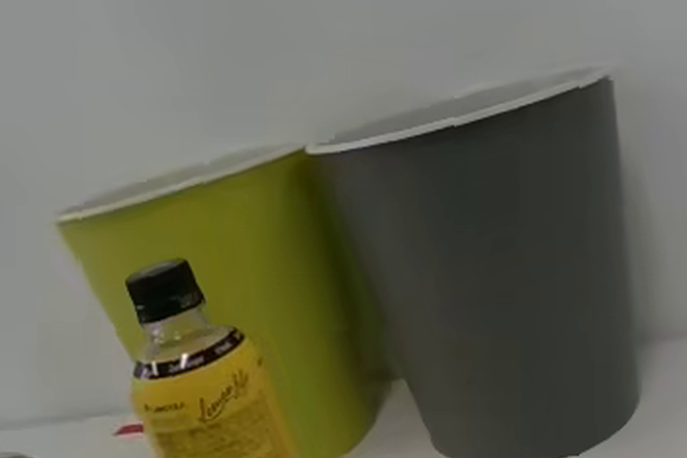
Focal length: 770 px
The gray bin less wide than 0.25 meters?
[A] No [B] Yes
B
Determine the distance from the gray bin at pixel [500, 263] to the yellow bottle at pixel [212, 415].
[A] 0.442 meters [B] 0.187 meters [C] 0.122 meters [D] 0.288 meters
B
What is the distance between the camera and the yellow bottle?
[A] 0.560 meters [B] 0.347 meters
B
